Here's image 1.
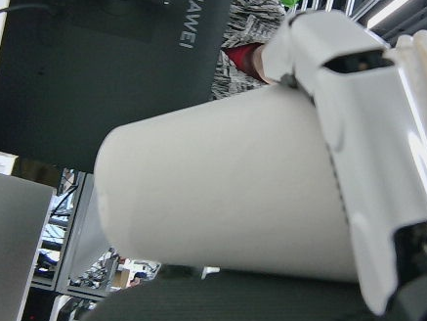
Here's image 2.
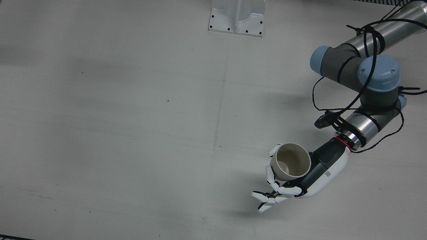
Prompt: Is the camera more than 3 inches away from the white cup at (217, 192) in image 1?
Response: Yes

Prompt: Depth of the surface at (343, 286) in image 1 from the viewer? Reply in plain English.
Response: 5 inches or so.

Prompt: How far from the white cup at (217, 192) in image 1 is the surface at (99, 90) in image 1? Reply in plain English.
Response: Approximately 23 inches.

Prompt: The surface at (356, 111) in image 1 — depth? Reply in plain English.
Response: About 4 inches from the camera.

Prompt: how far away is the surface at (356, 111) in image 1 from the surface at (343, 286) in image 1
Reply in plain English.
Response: approx 2 inches

